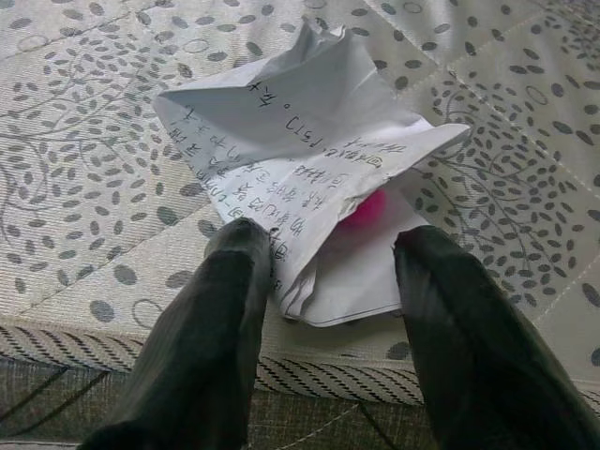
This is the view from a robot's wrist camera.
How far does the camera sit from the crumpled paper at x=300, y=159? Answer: 0.136 metres.
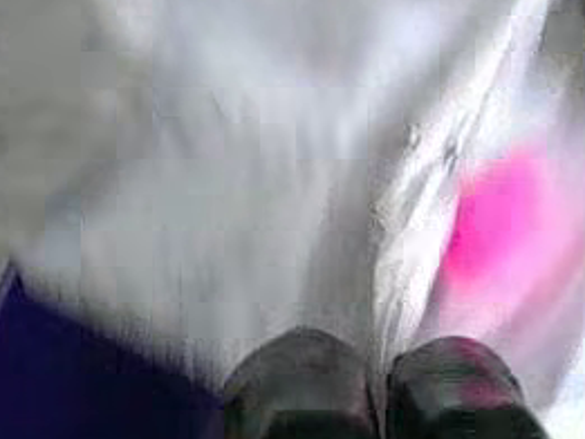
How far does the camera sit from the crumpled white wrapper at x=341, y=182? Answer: 0.125 metres.
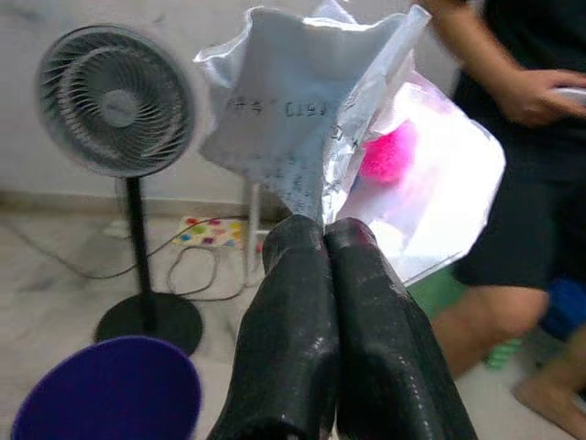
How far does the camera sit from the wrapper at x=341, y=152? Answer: 0.111 metres.
